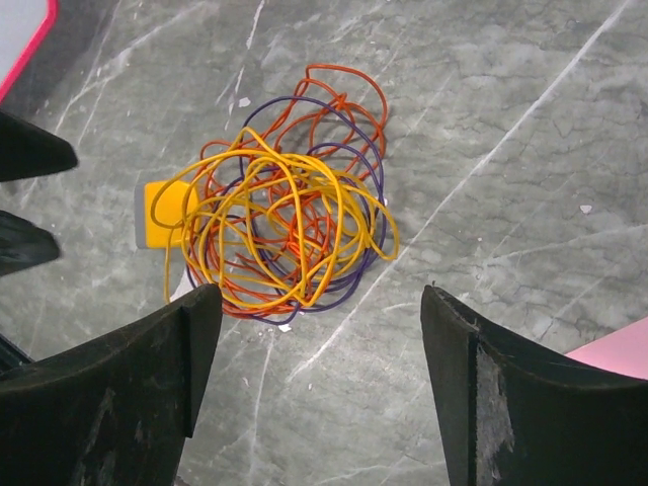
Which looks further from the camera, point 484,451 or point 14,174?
point 14,174

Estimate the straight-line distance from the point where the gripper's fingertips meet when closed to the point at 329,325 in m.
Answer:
0.107

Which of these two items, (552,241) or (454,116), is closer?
(552,241)

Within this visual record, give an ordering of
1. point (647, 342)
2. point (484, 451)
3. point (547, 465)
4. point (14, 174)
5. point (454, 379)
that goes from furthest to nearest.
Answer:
1. point (14, 174)
2. point (647, 342)
3. point (454, 379)
4. point (484, 451)
5. point (547, 465)

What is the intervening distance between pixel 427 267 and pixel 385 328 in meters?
0.041

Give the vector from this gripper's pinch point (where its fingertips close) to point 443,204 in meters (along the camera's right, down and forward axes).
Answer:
(0.063, -0.038, 0.073)

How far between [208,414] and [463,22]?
279 mm

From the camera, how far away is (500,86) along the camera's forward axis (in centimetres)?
20.9

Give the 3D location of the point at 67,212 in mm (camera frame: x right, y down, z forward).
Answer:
(-207, -25, 359)

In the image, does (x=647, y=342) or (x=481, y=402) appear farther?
(x=647, y=342)

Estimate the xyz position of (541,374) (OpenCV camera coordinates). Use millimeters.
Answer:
(36, 21, 71)

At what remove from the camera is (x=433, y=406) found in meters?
0.225

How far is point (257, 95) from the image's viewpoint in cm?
27.4

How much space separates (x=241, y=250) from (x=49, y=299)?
20.4cm

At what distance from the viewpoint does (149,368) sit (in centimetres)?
9.3

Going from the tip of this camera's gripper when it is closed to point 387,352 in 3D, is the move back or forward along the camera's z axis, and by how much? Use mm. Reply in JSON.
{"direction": "forward", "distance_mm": 87}

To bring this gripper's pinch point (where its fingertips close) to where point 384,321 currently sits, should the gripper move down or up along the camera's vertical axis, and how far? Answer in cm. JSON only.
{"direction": "down", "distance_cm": 2.4}

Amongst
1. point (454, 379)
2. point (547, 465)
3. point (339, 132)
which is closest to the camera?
point (547, 465)

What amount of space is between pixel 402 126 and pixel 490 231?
72 millimetres

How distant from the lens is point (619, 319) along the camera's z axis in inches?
7.38

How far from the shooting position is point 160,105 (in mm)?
312

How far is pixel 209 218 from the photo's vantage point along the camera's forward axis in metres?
0.264

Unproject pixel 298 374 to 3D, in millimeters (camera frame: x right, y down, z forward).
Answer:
(-15, 78, 261)

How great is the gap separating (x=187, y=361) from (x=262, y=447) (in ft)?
0.605

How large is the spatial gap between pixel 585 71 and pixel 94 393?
0.222m

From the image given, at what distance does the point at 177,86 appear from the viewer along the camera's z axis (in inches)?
11.98

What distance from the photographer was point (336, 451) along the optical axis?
0.250 meters
